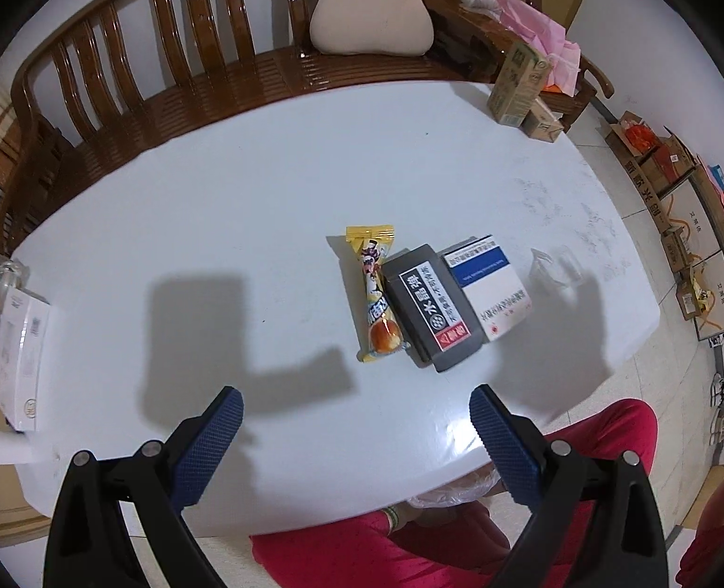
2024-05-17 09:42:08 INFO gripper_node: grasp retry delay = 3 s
Input: distance camera the dark grey box at <430, 306>
(Unit: inches) Round it. Leave out the unit.
Output: 9
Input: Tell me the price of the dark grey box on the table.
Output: Can't tell from the photo
Input: What depth would a depth sensor at the camera report for the spot at pixel <372, 489> in inches? Round it. Leave out the unit.
Output: 8
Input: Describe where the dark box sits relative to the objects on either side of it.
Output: The dark box sits between the yellow snack packet and the blue-and-white box.
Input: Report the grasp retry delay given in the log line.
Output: The grasp retry delay is 3 s.
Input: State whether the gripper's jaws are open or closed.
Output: Open
